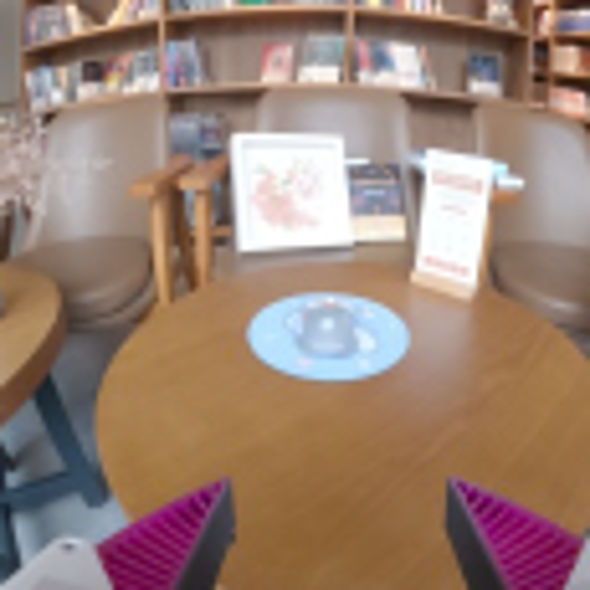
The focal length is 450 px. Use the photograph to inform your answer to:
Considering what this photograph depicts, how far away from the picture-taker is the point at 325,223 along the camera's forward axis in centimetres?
109.2

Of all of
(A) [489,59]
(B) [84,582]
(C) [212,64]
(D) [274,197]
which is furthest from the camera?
(C) [212,64]

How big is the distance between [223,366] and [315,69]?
176.5 cm

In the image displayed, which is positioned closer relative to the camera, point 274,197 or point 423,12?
point 274,197

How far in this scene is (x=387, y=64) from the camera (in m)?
1.83

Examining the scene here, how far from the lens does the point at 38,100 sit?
192.2 cm

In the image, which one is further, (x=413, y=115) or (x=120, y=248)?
(x=413, y=115)

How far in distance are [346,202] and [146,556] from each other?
106.9 centimetres

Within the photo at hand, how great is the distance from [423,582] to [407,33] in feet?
7.64

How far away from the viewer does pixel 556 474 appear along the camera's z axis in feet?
1.12

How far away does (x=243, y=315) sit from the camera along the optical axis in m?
0.61

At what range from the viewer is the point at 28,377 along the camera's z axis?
0.51m

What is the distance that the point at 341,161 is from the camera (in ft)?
3.65

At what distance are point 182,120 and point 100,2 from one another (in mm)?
936

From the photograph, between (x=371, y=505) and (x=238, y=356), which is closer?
(x=371, y=505)

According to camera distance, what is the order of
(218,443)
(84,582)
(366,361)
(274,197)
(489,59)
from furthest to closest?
(489,59)
(274,197)
(366,361)
(218,443)
(84,582)

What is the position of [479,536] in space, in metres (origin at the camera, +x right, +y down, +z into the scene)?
(0.049, 0.066, 0.102)

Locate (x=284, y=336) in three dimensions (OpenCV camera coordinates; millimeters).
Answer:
(-13, 51, 564)

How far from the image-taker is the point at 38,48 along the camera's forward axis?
1.79m

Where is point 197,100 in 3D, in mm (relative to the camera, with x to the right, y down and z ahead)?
(-520, -1002, 2129)

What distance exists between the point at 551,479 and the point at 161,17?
219.0cm

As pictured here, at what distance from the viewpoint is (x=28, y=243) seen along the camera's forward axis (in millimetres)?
1234

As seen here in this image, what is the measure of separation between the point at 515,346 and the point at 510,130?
0.92m
